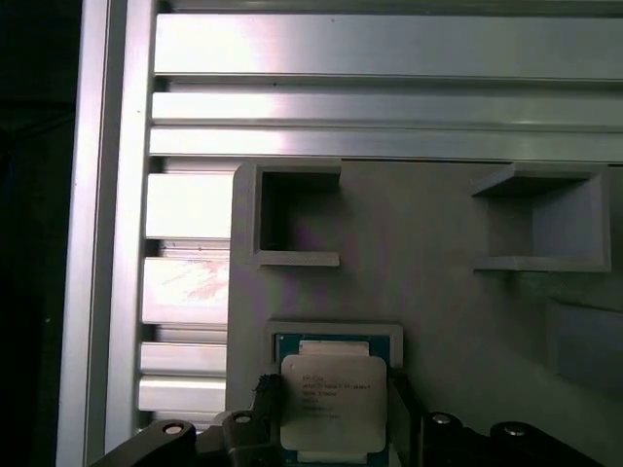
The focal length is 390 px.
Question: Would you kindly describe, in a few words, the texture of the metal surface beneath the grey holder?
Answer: Shiny, with parallel grooves

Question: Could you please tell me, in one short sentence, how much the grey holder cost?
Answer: I'm sorry, but the photo can't show what the grey holder cost.

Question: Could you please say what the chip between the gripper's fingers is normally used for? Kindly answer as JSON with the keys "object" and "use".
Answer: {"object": "computer processor", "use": "carrying out a computer's instructions and calculations"}

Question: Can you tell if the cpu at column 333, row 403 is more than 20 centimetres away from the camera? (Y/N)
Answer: N

